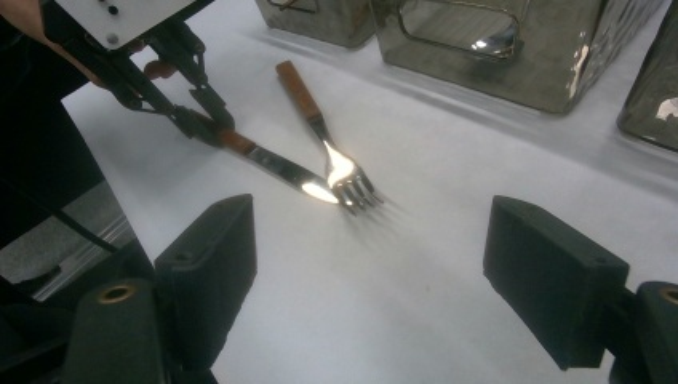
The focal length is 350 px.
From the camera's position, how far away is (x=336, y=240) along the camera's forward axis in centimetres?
20.4

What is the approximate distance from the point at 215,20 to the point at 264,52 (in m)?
0.148

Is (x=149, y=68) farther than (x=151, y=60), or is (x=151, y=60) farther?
(x=151, y=60)

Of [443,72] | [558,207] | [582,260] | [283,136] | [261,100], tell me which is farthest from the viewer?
[261,100]

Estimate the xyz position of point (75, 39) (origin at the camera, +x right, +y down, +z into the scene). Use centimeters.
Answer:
(-16.1, -9.4, 21.1)

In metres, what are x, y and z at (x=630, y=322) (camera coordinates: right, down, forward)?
(0.052, 0.023, 0.062)

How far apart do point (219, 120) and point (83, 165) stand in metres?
1.319

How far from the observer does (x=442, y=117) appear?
0.775ft

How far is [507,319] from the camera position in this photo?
0.153m

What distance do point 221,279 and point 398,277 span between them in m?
0.122

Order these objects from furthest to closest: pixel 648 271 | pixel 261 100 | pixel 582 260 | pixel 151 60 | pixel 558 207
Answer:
pixel 151 60
pixel 261 100
pixel 558 207
pixel 648 271
pixel 582 260

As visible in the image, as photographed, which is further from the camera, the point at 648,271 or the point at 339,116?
the point at 339,116

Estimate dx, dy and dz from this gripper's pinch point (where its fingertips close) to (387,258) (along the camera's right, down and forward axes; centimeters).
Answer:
(1.8, 2.9, 7.5)

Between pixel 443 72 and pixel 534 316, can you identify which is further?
pixel 443 72

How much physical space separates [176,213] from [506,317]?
224mm

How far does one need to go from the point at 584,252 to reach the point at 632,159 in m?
0.154

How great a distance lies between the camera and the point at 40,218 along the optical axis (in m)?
1.237

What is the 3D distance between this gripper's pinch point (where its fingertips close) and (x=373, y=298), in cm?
8.1

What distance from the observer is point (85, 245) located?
4.041 feet

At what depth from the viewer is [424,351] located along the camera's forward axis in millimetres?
156

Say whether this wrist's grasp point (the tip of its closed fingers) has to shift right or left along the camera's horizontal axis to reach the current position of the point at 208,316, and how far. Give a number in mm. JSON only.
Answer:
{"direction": "left", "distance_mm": 34}

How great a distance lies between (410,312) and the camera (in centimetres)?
16.8

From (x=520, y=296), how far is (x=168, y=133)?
325 mm

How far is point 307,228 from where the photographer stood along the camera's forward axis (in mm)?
215

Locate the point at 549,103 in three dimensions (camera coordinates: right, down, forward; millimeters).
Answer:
(124, -52, 204)

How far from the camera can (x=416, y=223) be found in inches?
7.67

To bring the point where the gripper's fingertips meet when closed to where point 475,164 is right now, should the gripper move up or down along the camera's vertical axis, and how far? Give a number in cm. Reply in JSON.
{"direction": "up", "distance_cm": 2.3}
